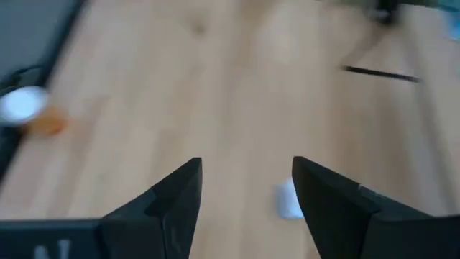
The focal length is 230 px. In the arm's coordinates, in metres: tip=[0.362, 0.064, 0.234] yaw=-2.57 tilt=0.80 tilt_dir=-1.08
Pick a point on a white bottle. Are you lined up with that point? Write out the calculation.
White bottle: pixel (288, 200)
Spot straight below the gripper: (222, 211)
Error right in the image: about 0.079 m
Error up in the image: about 0.009 m
Image right, in the arm's axes = (cos(yaw), sin(yaw)) = (cos(-2.57), sin(-2.57)) = (-0.841, -0.541)
Image up, in the arm's axes = (-sin(yaw), cos(yaw)) = (0.541, -0.841)
Move = error right * image right + error up * image up = 0.079 * (-0.841, -0.541) + 0.009 * (0.541, -0.841) = (-0.062, -0.050) m
Goal = tip + move = (0.362, 0.064) + (-0.062, -0.050) = (0.300, 0.014) m
Distance to move = sqrt((-0.062)^2 + (-0.050)^2) = 0.080 m
Lined up (within 0.02 m)? 0.080 >= 0.02, so no
